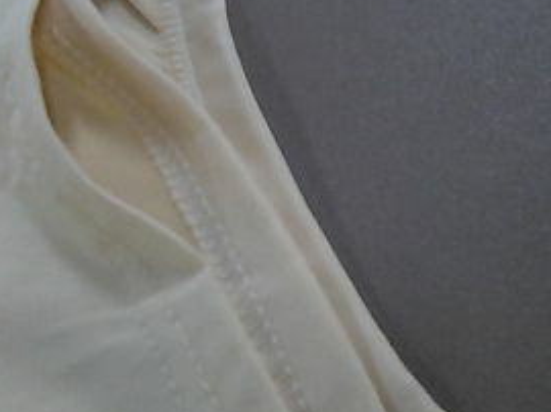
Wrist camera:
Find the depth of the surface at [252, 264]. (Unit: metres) 0.197 metres
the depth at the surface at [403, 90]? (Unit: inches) 8.2 inches
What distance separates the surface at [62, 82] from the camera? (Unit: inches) 8.8 inches
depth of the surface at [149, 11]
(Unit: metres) 0.237 metres
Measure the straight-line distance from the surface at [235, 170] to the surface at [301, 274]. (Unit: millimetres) 30 millimetres
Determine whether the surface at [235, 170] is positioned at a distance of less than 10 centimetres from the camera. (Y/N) N
